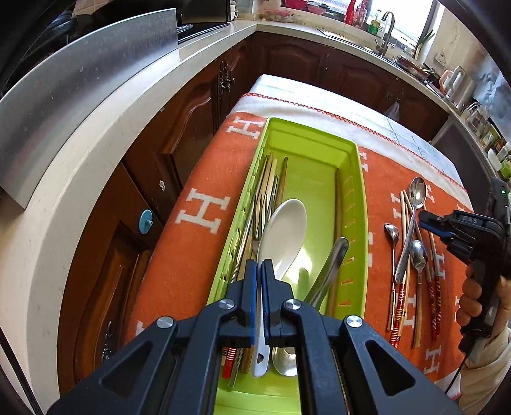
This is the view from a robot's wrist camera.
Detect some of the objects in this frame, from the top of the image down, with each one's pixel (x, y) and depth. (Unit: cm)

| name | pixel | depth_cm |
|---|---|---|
| green plastic tray | [314, 155] | 24.2 |
| metal spoon | [417, 192] | 23.6 |
| wooden chopstick | [279, 195] | 21.2 |
| metal fork | [266, 207] | 20.1 |
| metal spoon | [392, 231] | 20.7 |
| orange tablecloth | [176, 283] | 16.1 |
| wooden chopstick | [332, 300] | 16.3 |
| metal spoon | [284, 359] | 13.3 |

